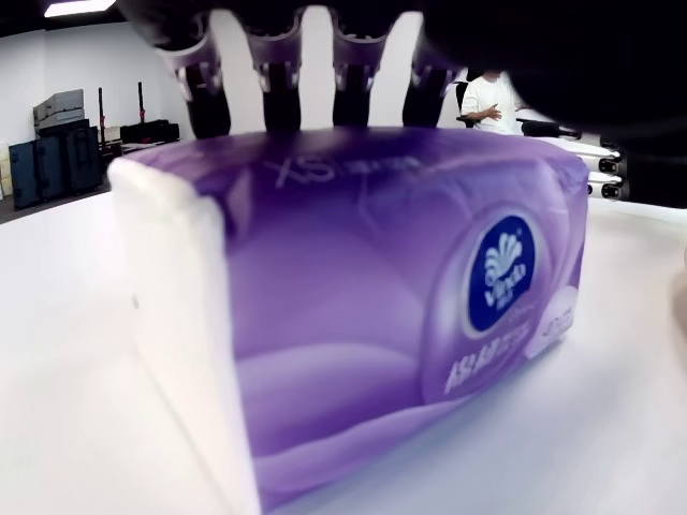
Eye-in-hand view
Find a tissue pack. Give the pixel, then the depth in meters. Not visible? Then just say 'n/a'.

column 354, row 321, 0.072 m

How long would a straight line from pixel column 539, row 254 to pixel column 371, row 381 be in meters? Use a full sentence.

The 3D distance between pixel column 539, row 254 and pixel column 371, row 381 comes to 0.056 m.

